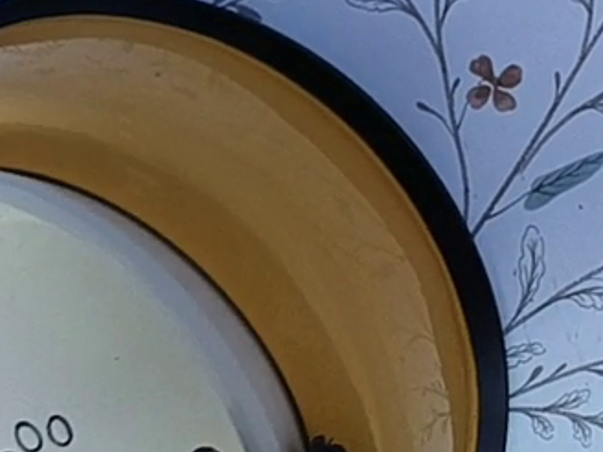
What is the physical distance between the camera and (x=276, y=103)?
0.13 meters

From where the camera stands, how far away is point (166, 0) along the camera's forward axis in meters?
0.14

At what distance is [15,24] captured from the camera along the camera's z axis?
0.450 ft

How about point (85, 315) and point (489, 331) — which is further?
point (489, 331)

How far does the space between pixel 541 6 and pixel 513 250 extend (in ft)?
0.19

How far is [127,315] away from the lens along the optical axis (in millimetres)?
117

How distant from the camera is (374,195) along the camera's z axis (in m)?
0.14

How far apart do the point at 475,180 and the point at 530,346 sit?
4.2 centimetres

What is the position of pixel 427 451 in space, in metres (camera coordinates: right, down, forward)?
(0.030, 0.053, 0.141)

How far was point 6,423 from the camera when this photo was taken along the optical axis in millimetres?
125

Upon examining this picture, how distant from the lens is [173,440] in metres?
0.12

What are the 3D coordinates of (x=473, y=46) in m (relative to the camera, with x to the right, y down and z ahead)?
(0.041, -0.041, 0.139)

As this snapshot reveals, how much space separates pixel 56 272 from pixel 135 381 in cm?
2.7

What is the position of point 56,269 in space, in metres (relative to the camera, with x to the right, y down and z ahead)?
(-0.048, 0.009, 0.118)

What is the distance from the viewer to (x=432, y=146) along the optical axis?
0.463 feet

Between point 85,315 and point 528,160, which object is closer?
point 85,315

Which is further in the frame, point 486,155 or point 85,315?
point 486,155

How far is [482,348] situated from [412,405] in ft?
0.07

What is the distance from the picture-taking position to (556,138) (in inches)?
5.47

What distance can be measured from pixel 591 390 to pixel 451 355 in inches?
1.54

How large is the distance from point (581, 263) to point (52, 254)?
0.388ft
